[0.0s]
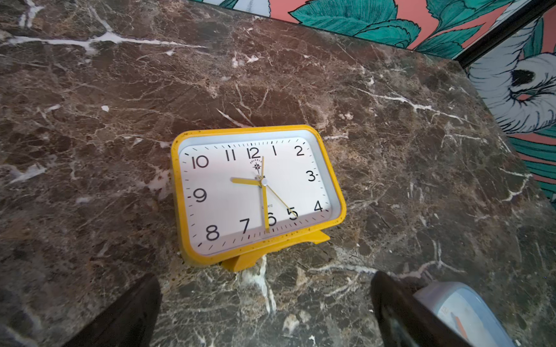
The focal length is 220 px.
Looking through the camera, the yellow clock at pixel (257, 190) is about 19.0 cm away.
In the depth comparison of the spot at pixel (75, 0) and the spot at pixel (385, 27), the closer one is the spot at pixel (75, 0).
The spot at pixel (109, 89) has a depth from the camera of 19.4 cm.
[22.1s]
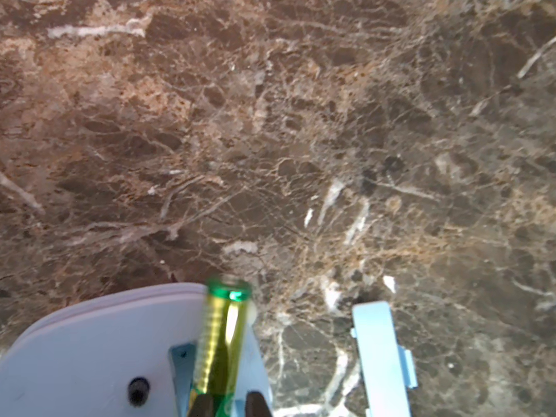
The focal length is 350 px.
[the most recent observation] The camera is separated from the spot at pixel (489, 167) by 20.5 cm.
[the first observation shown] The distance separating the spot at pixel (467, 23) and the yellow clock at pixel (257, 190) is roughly 67.4 cm.
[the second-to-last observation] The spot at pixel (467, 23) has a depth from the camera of 52.7 cm.
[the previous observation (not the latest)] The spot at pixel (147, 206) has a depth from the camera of 17.6 cm.
